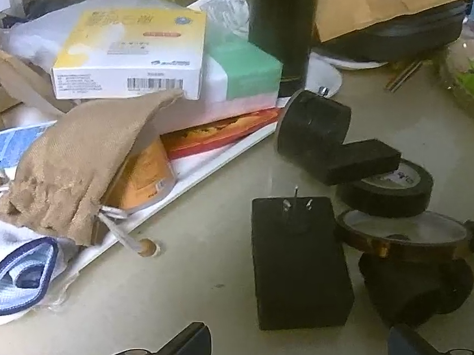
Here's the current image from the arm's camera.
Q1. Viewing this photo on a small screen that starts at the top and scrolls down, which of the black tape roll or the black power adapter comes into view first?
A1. The black tape roll

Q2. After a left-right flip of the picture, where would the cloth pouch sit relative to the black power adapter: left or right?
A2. Right

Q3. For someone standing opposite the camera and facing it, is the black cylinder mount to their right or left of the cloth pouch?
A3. Left

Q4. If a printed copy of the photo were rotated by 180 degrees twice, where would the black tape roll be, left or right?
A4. Right

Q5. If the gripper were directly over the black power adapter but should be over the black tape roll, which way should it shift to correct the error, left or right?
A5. Right

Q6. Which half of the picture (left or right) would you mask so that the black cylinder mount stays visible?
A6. Left

